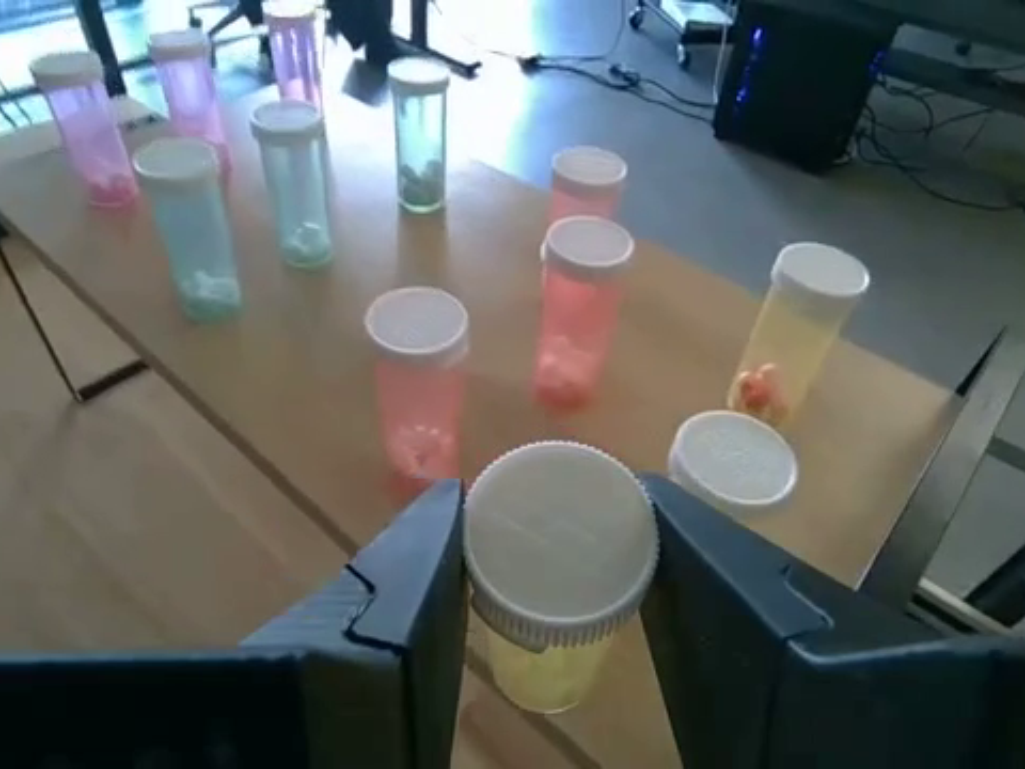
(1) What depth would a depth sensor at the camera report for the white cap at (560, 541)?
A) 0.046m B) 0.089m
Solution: B) 0.089m
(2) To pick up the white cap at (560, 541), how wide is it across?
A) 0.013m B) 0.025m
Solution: B) 0.025m
